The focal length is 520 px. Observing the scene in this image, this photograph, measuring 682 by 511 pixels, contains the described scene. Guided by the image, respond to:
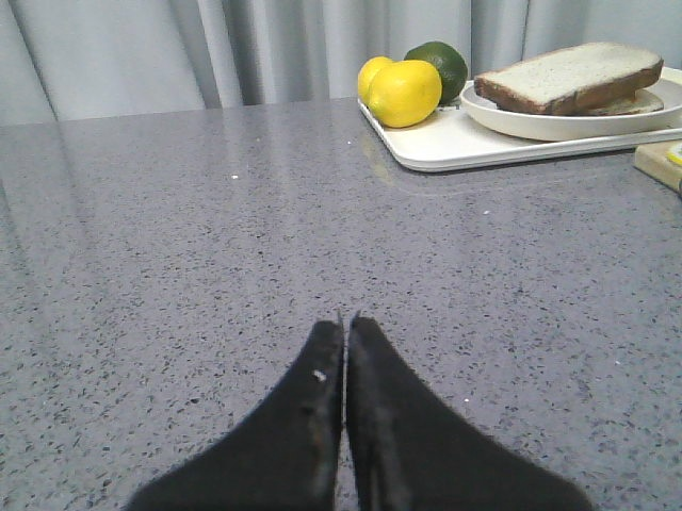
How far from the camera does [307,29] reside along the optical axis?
67.7 cm

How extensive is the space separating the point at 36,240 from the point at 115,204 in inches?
2.50

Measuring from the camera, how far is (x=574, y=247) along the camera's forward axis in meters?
0.283

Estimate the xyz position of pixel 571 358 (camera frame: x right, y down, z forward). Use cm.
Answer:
(9.2, 5.1, 21.1)

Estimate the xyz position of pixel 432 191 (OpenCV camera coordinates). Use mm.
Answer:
(65, -29, 376)

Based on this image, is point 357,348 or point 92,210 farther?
point 92,210

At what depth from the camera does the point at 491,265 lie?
0.275m

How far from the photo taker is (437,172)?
1.344 feet

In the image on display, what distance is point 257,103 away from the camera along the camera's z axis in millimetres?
714

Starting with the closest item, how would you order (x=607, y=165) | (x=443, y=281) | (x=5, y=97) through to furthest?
(x=443, y=281) < (x=607, y=165) < (x=5, y=97)

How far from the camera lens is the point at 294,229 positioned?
34.1 cm

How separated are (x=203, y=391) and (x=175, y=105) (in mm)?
536

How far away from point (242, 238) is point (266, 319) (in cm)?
9.5

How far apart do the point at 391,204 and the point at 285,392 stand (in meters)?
0.280

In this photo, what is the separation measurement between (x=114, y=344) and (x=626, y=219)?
11.21 inches

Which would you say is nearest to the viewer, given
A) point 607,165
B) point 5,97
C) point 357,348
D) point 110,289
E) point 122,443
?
point 357,348

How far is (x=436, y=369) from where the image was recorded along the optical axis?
0.691 feet

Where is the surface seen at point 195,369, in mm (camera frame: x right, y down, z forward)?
(-63, 59, 225)

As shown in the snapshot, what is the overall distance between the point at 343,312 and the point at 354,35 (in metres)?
0.502

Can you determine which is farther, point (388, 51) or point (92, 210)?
point (388, 51)

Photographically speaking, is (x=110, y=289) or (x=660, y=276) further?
(x=110, y=289)

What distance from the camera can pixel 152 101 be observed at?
66.8 centimetres

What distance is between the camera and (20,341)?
256 millimetres
